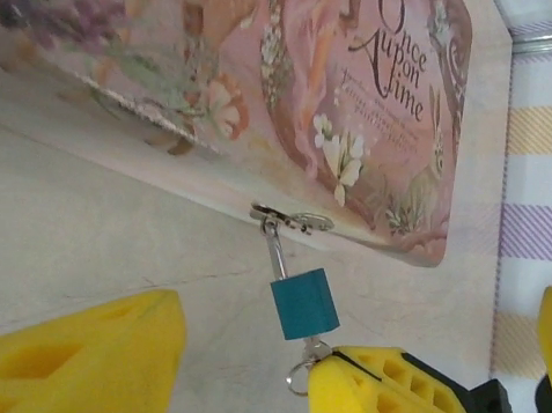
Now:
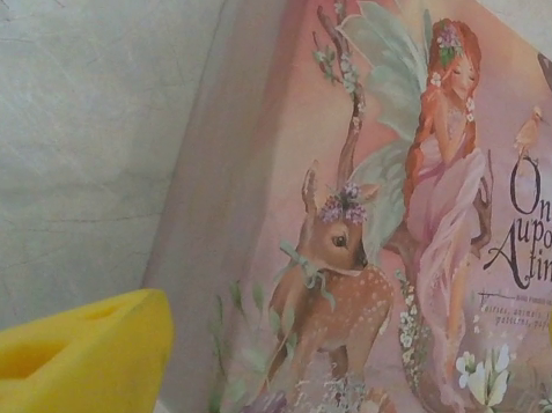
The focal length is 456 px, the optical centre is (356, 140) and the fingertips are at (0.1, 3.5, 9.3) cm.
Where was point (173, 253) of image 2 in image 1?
out of view
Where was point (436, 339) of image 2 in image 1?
[297, 80]
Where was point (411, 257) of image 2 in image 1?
out of view
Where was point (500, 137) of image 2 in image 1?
out of view
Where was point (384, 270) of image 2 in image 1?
out of view
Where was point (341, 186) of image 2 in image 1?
out of view
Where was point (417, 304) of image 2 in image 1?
[282, 29]
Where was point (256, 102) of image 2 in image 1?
out of view
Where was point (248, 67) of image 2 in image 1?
out of view
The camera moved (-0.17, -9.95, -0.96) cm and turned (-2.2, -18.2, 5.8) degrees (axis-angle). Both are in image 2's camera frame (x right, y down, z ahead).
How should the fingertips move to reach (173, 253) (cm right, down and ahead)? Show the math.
Match in image 1: out of view, so can't triangulate
Depth by eye ~ 16.4 cm
Right of the camera = (x - centre x) * depth / focal length = (173 - 356) * 16.4 / 456 = -6.6 cm
Down from the camera = (y - centre y) * depth / focal length = (253 - 140) * 16.4 / 456 = 4.1 cm
Offset = (right, down, depth) - fingertips = (-6.6, 4.1, 16.4) - (0.1, 3.5, 9.3) = (-6.7, 0.6, 7.1) cm
Between the fingers? no
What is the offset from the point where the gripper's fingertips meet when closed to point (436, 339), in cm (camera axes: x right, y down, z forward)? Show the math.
Match in image 1: (297, 80)
Lens distortion: small
Corrected for the turn = (297, 80) rotated by (2.2, 18.2, -5.8) degrees = (436, 60)
Disparity in y = 60 - 339 = -279 px
Pixels from centre = 60 - 140 = -80 px
Depth = (focal length * move down - pixels from centre * move ahead) / disparity = (456 * (-9.95) - (-80) * (-0.96)) / (-279) = (-4537.2 - 76.8) / (-279) = -4614 / (-279) = 16.5 cm
Right of the camera = (x - centre x) * depth / focal length = (436 - 356) * 16.5 / 456 = 2.9 cm
Down from the camera = (y - centre y) * depth / focal length = (339 - 140) * 16.5 / 456 = 7.2 cm
Offset = (right, down, depth) - fingertips = (2.9, 7.2, 16.5) - (0.1, 3.5, 9.3) = (2.8, 3.7, 7.2) cm
Between the fingers? no
